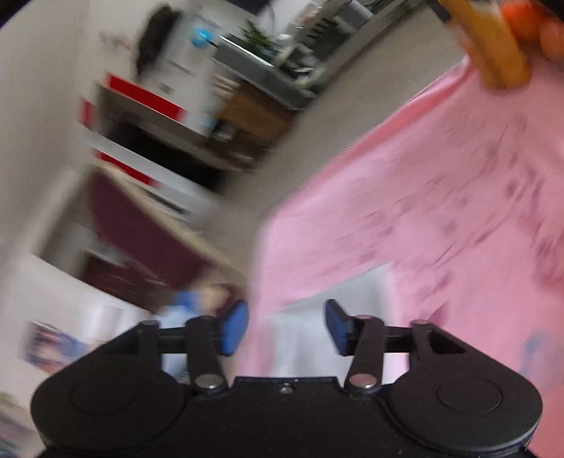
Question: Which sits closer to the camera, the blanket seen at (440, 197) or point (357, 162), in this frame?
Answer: the blanket seen at (440, 197)

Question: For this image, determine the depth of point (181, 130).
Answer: approx. 2.62 meters

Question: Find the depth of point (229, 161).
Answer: approx. 2.53 meters

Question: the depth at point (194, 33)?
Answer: approx. 1.57 meters

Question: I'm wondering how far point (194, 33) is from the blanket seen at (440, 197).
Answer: approx. 2.35 meters

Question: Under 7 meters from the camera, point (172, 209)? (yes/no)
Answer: yes

